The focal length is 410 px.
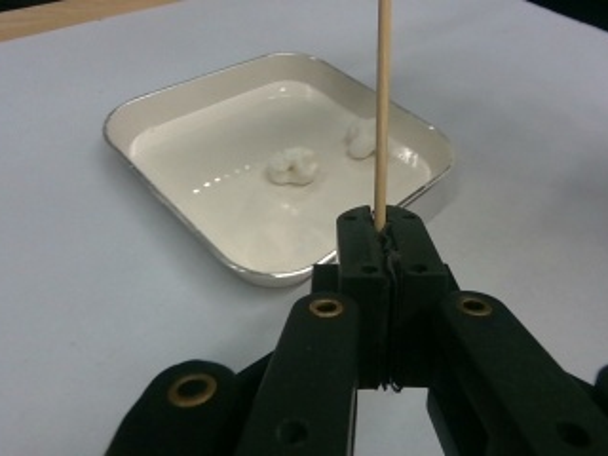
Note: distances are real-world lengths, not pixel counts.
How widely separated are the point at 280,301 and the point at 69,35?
274 mm

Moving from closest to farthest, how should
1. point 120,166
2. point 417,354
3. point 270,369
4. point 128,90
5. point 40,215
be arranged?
point 270,369 → point 417,354 → point 40,215 → point 120,166 → point 128,90

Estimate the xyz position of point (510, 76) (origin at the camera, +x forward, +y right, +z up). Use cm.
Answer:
(32.9, 17.2, 12.6)

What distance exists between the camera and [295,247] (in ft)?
0.641

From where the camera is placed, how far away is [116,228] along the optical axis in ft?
0.653

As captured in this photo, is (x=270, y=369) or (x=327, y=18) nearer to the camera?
(x=270, y=369)

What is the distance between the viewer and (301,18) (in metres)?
0.367

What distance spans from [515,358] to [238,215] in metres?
0.164

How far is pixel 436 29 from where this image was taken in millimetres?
378

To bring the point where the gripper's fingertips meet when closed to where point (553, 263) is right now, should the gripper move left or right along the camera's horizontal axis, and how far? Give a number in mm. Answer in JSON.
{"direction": "right", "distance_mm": 110}

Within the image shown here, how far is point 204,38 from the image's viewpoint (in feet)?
1.074

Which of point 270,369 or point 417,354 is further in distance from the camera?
point 417,354

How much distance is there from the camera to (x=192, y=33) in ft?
1.090

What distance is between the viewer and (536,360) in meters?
0.058

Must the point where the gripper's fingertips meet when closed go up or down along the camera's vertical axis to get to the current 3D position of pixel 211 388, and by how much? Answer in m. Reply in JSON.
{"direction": "down", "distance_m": 0.016}

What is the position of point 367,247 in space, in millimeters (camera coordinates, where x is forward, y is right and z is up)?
(89, 14, -4)

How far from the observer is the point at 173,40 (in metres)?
0.322

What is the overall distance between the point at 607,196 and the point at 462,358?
245mm

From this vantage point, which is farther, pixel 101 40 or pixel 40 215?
pixel 101 40

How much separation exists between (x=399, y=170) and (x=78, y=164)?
0.175m

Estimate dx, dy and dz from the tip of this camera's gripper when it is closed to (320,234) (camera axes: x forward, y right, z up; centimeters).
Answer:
(9.1, -1.1, 0.3)

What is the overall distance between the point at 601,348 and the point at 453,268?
72mm

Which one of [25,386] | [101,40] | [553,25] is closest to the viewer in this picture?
[25,386]

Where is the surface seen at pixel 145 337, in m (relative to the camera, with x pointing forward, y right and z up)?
(0.164, -0.061, -0.043)

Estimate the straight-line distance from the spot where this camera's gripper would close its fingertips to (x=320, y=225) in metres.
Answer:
0.095

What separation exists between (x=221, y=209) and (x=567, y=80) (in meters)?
0.316

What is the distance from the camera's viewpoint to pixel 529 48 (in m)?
0.370
